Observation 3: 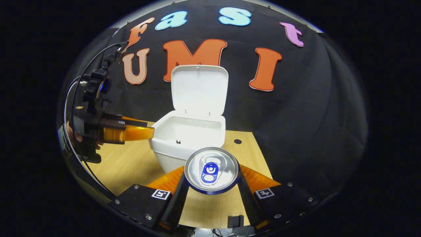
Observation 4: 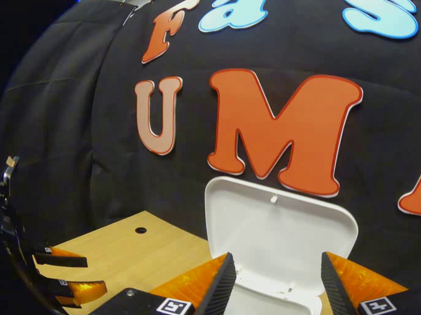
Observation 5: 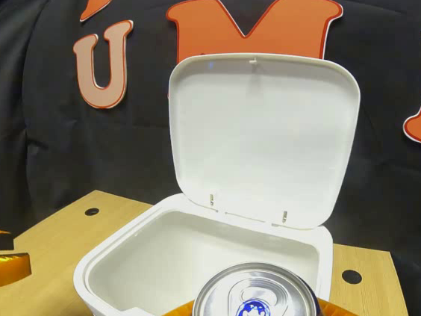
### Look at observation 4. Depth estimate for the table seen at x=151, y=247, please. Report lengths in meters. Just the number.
0.69

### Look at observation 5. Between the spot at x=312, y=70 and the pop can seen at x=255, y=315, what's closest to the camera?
pop can seen at x=255, y=315

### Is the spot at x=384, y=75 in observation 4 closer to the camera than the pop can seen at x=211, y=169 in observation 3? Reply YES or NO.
NO

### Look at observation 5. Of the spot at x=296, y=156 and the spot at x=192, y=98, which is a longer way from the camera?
spot at x=192, y=98

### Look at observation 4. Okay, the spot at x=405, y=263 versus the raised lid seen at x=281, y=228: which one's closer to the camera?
raised lid seen at x=281, y=228

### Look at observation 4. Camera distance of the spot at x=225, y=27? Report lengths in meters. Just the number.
0.45

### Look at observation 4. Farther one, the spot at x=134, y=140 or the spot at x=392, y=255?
spot at x=134, y=140

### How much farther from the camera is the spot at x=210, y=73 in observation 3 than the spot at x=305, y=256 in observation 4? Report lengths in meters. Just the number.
0.12

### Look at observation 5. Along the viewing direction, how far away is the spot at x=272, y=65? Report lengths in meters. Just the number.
0.20

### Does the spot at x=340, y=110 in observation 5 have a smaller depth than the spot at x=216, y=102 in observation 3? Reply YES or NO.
YES

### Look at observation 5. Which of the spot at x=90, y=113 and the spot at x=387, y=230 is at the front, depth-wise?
spot at x=387, y=230

